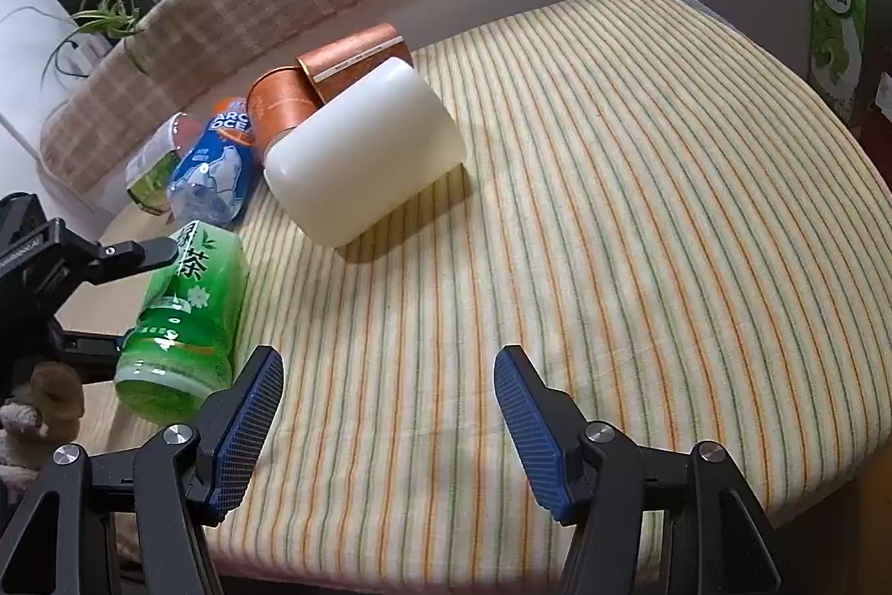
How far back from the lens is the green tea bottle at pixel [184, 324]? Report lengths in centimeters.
roughly 19.1 cm

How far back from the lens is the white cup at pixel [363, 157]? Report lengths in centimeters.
roughly 19.4 cm

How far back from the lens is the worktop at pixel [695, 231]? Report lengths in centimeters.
roughly 14.1 cm

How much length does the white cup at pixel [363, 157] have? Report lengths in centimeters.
roughly 9.4 cm

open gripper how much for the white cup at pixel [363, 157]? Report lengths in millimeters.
roughly 66 mm

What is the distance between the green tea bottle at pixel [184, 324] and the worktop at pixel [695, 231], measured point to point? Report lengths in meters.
roughly 0.248 m

